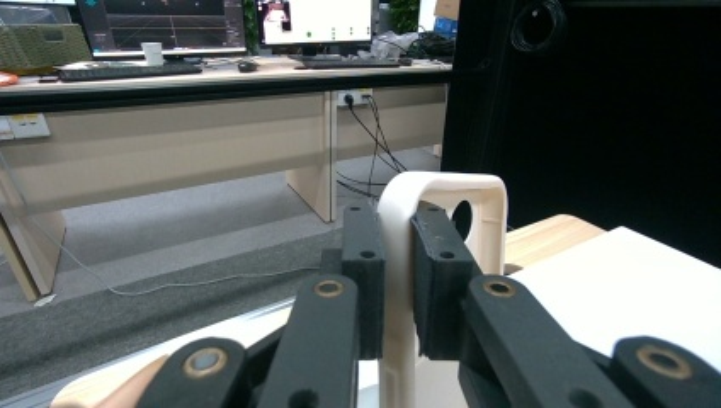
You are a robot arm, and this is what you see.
What's the distance between the phone case @ x=400, y=242 and the spot at x=529, y=72? Answer in metres.
Answer:
Approximately 1.37 m.
Tell me how far into the scene the phone case @ x=400, y=242 sits, measured from the camera. Answer in metres.
Answer:
The depth is 0.10 m.
what is distance of the spot at x=274, y=213 to the camera
Answer in metres.
Answer:
Approximately 1.93 m.
Estimate depth: the spot at x=344, y=191. Answer in metres.
Answer:
Looks like 2.06 m.
camera to the spot at x=529, y=72 distance pls
Answer in metres.
Answer:
It's 1.26 m away.
